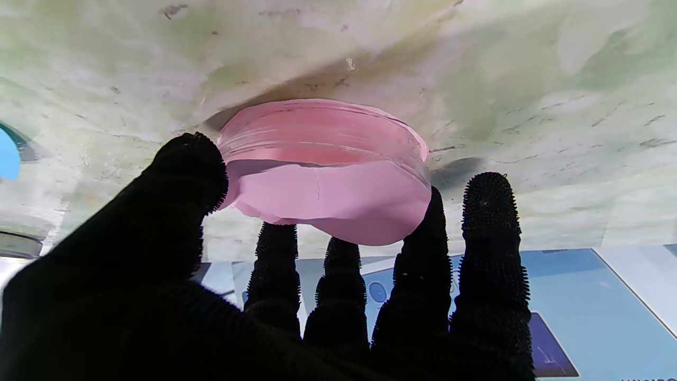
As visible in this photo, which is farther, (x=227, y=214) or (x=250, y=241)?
(x=250, y=241)

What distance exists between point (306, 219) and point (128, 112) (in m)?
0.078

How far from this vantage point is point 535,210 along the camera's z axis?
191mm

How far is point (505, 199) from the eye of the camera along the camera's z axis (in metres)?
0.110

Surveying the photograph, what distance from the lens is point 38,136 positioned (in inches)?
4.73

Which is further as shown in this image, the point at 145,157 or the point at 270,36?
the point at 145,157

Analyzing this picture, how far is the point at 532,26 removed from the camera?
0.066m

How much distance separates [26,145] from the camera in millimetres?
127

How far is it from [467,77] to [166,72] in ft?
0.284

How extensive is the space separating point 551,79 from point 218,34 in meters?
0.091

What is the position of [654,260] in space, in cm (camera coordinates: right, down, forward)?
(35.1, 7.8, 31.1)

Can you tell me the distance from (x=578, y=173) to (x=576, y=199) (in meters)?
0.045

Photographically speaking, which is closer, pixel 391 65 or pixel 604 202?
pixel 391 65

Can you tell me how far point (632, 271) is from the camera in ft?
1.033

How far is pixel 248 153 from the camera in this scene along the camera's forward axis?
0.306 ft

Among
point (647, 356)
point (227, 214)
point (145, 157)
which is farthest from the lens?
point (647, 356)

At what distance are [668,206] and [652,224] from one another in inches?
1.91

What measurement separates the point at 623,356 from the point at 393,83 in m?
0.403

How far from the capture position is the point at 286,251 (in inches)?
5.81

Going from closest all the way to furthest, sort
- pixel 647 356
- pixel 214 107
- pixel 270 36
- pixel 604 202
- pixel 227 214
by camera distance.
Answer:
pixel 270 36
pixel 214 107
pixel 604 202
pixel 227 214
pixel 647 356

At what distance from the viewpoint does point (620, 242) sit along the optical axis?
270 mm

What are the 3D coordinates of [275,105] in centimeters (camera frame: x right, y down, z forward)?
(-1.9, -2.7, 9.4)

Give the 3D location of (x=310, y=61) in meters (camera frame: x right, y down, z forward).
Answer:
(-0.007, -0.035, 0.078)
